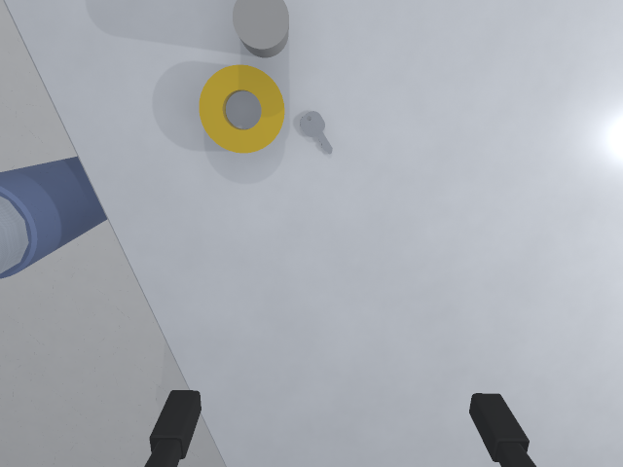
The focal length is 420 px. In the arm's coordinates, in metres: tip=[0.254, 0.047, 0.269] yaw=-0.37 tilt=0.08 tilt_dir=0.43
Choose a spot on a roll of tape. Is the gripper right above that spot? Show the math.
Roll of tape: at (220, 97)
Spot straight below the gripper: (303, 214)
Offset right in the image ≈ -0.070 m
Offset up in the image ≈ 0.103 m
Image right, in the arm's axes = (cos(yaw), sin(yaw)) = (cos(-0.37), sin(-0.37)) = (0.932, -0.362)
Image up, in the arm's axes = (-sin(yaw), cos(yaw)) = (0.362, 0.932)
Move = offset right * image right + offset up * image up = -0.070 * (0.932, -0.362) + 0.103 * (0.362, 0.932) = (-0.028, 0.121) m
Target = tip + move = (0.254, 0.047) + (-0.028, 0.121) = (0.226, 0.168) m
Length of the move = sqrt((-0.028)^2 + 0.121^2) = 0.124 m
Lined up (within 0.02 m)? 0.124 >= 0.02, so no
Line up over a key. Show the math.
Key: at (315, 128)
Spot straight below the gripper: (303, 214)
Offset right in the image ≈ 0.010 m
Offset up in the image ≈ 0.079 m
Image right, in the arm's axes = (cos(yaw), sin(yaw)) = (cos(-0.37), sin(-0.37)) = (0.932, -0.362)
Image up, in the arm's axes = (-sin(yaw), cos(yaw)) = (0.362, 0.932)
Move = offset right * image right + offset up * image up = 0.010 * (0.932, -0.362) + 0.079 * (0.362, 0.932) = (0.038, 0.070) m
Target = tip + move = (0.254, 0.047) + (0.038, 0.070) = (0.292, 0.117) m
Length of the move = sqrt(0.038^2 + 0.070^2) = 0.080 m
Lined up to begin with (within 0.02 m)? 0.080 >= 0.02, so no
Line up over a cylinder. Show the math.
Cylinder: at (262, 25)
Spot straight below the gripper: (303, 214)
Offset right in the image ≈ -0.033 m
Offset up in the image ≈ 0.152 m
Image right, in the arm's axes = (cos(yaw), sin(yaw)) = (cos(-0.37), sin(-0.37)) = (0.932, -0.362)
Image up, in the arm's axes = (-sin(yaw), cos(yaw)) = (0.362, 0.932)
Move = offset right * image right + offset up * image up = -0.033 * (0.932, -0.362) + 0.152 * (0.362, 0.932) = (0.024, 0.154) m
Target = tip + move = (0.254, 0.047) + (0.024, 0.154) = (0.278, 0.201) m
Length of the move = sqrt(0.024^2 + 0.154^2) = 0.156 m
Lined up to begin with (within 0.02 m)? 0.156 >= 0.02, so no
